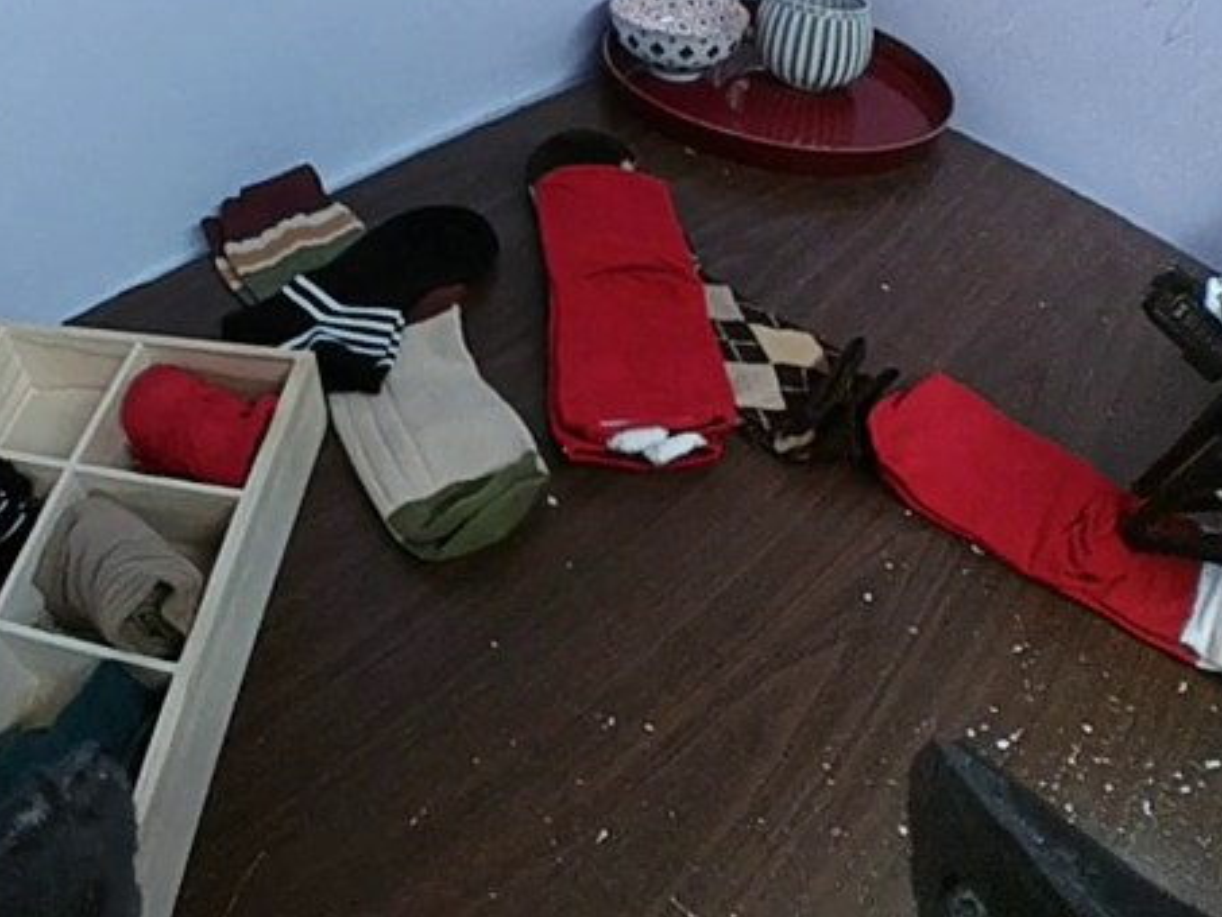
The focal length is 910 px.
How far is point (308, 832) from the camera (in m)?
0.30
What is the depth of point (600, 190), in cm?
55.2
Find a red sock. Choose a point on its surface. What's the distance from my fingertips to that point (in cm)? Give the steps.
Where the fingertips would meet: at (521, 805), depth ≈ 9.3 cm
Red sock: at (640, 397), depth ≈ 43.6 cm
Ahead = object depth - fingertip depth = 43.6 - 9.3 = 34.3 cm
Right of the fingertips ≈ 6.1 cm
Down from the fingertips ≈ -2.5 cm
Total distance = sqrt(ahead^2 + right^2 + down^2) = sqrt(34.3^2 + 6.1^2 + (-2.5)^2) = 34.9 cm
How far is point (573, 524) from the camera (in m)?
0.41
